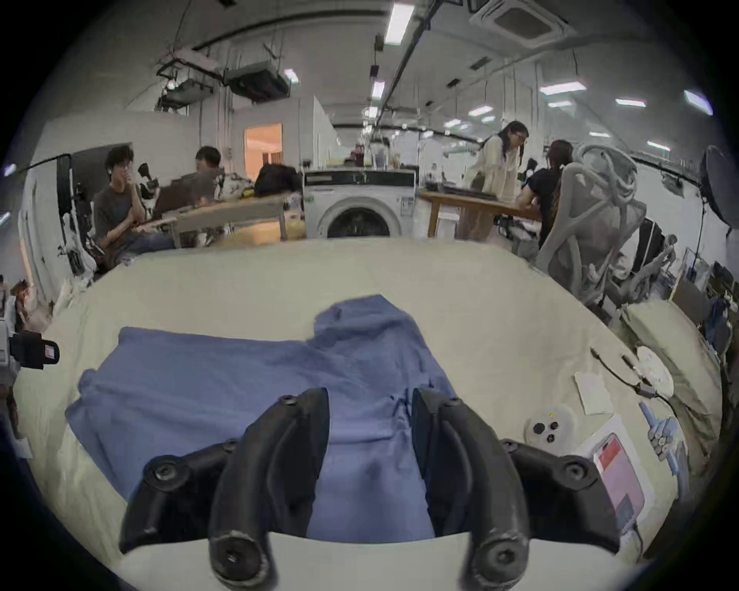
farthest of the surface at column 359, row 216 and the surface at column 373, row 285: the surface at column 359, row 216
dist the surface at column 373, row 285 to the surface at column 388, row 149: 97.8 cm
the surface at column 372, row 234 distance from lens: 119.3 cm
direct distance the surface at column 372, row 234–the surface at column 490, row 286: 80.4 cm
